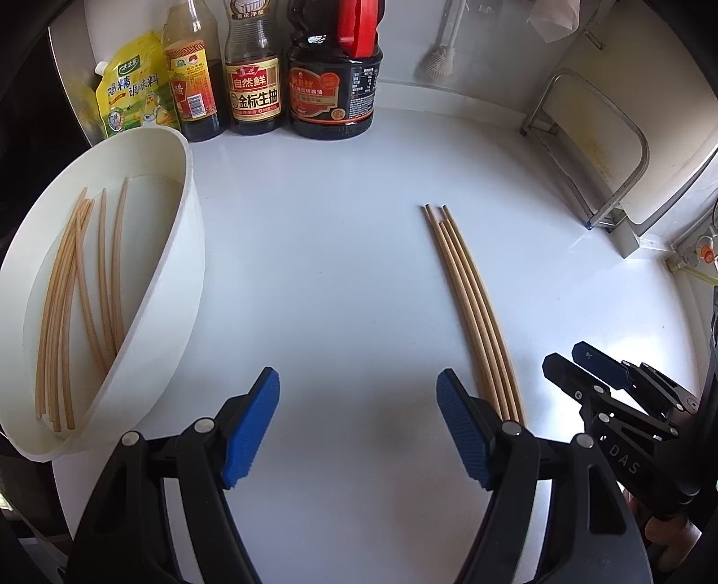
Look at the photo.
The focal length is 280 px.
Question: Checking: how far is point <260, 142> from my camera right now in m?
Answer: 0.263

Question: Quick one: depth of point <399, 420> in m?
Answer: 0.165

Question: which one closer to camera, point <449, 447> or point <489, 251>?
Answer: point <449, 447>

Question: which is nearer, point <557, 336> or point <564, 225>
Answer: point <557, 336>

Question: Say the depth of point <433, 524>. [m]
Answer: 0.136

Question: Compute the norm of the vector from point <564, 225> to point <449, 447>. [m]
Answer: 0.298

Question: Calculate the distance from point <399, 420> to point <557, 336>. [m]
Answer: 0.166

